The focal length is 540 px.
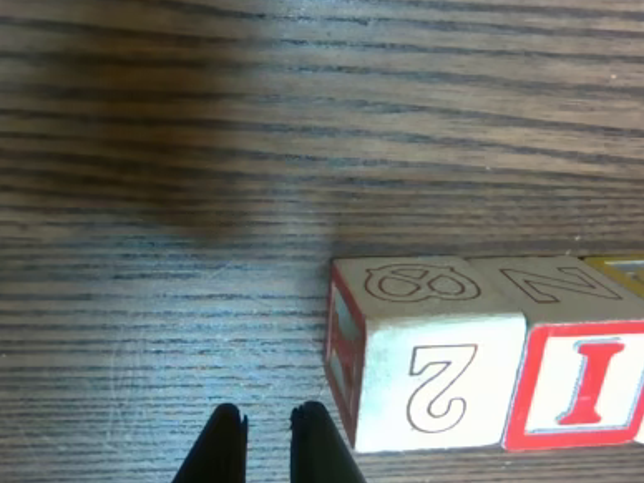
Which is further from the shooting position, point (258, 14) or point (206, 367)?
point (206, 367)

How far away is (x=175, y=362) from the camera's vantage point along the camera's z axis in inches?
4.91

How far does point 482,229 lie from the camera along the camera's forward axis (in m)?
0.128

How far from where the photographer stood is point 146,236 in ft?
0.367

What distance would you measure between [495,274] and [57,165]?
0.310ft

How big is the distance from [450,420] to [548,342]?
2.3 cm

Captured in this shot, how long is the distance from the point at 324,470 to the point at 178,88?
7.3cm

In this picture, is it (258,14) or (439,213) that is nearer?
(258,14)

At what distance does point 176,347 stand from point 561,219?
0.094 m

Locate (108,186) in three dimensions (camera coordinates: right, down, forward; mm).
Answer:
(-44, -11, 106)

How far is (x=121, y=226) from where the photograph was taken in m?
0.110

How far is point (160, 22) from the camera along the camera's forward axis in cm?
9.7

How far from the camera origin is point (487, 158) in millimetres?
121

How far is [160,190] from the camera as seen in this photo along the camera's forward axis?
109 millimetres

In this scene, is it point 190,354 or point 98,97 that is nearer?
point 98,97

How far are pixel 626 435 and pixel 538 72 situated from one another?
7.7cm

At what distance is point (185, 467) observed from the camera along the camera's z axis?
0.227ft

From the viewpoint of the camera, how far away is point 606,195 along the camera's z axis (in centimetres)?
13.1

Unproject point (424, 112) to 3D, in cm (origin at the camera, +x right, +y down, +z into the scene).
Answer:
(2.1, -2.7, 11.4)

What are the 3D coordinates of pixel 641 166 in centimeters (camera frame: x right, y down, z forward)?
(7.1, -1.7, 13.0)

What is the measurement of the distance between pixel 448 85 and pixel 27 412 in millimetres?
121
